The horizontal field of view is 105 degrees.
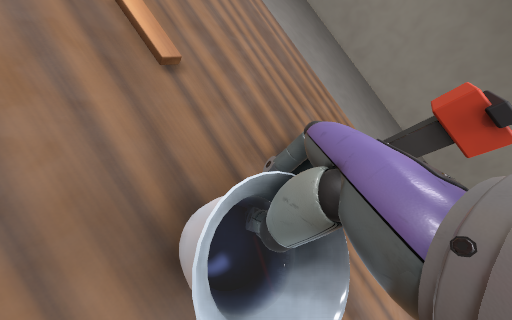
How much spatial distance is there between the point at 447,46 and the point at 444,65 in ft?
1.072

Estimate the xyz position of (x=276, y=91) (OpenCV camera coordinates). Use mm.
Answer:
(39, -130, 375)

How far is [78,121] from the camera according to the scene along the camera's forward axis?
165mm

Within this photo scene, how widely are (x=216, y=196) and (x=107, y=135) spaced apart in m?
0.112

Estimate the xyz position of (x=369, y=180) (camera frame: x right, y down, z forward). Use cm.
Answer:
(3.7, 0.7, 6.5)

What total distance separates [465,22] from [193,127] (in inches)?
216.66

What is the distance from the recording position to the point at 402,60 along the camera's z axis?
4157 mm

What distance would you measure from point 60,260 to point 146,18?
26.4 cm

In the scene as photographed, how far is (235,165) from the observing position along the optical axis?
0.790ft

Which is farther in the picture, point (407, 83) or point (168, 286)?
point (407, 83)

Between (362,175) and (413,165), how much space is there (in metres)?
0.016

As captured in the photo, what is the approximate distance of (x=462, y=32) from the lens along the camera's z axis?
3.541 m

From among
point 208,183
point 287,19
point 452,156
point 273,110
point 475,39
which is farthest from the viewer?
point 452,156

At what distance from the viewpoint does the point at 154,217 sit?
167mm

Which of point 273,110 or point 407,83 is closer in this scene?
point 273,110

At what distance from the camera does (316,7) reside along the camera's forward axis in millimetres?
4699

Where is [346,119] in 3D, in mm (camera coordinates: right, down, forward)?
(239, -107, 522)

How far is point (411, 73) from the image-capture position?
4.152 metres

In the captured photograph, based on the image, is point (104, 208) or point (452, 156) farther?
point (452, 156)

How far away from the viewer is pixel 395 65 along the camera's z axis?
13.958ft

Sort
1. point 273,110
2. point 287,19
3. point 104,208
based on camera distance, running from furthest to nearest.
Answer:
point 287,19
point 273,110
point 104,208

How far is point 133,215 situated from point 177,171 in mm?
54

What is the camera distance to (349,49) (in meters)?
4.631
